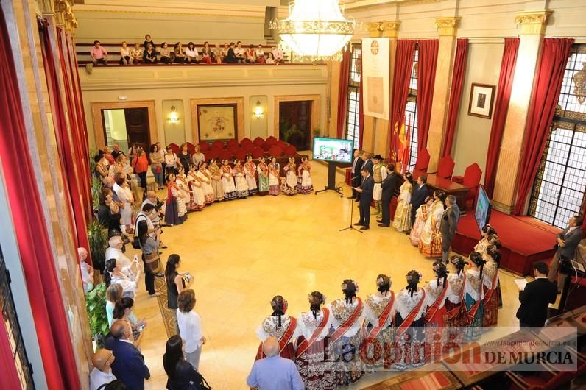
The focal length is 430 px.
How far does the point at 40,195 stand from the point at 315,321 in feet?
9.76

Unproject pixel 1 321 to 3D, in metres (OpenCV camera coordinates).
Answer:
(-1.45, 0.63, 2.12)

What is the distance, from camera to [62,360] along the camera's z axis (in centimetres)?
317

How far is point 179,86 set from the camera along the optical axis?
15.0m

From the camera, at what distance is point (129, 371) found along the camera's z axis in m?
4.10

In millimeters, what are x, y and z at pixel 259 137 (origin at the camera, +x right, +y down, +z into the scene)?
(-1287, -2221, 16391)

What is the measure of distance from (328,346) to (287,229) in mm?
5337

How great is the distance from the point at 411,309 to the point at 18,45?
4.77 m

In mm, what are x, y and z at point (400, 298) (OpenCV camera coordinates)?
(1311, 1266, 5219)

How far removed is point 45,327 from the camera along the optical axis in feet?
9.40

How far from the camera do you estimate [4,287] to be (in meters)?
2.56

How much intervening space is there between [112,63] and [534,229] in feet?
42.9

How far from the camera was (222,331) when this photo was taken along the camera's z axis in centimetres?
637

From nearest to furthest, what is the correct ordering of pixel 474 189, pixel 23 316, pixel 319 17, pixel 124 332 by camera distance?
pixel 23 316, pixel 124 332, pixel 319 17, pixel 474 189

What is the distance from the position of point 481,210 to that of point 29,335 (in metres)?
7.45

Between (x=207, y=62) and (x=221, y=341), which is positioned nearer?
(x=221, y=341)

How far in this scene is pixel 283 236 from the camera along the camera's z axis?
9.75m

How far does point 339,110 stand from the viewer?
664 inches

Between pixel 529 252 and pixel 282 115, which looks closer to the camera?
pixel 529 252

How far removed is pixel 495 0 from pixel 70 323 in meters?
10.9

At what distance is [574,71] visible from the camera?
8.57 metres

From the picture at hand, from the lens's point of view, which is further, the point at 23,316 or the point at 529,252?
the point at 529,252

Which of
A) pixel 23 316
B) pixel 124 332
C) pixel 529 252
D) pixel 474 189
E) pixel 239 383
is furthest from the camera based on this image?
pixel 474 189
